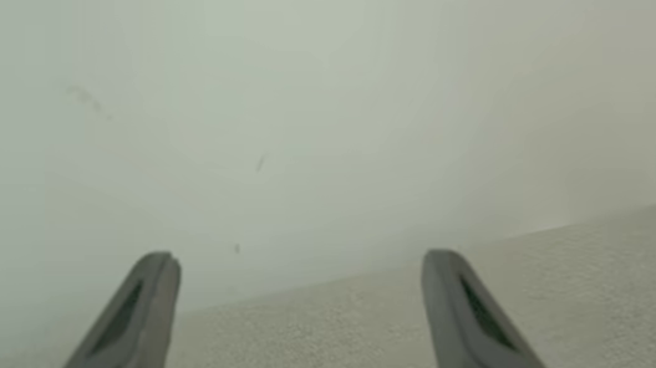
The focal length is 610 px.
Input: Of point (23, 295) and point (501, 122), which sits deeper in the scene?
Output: point (501, 122)
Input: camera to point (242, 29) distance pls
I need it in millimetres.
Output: 544 millimetres
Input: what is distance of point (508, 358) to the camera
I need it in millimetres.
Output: 80 millimetres
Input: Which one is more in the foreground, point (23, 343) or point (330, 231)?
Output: point (23, 343)
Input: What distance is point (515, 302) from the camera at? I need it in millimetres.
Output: 357 millimetres
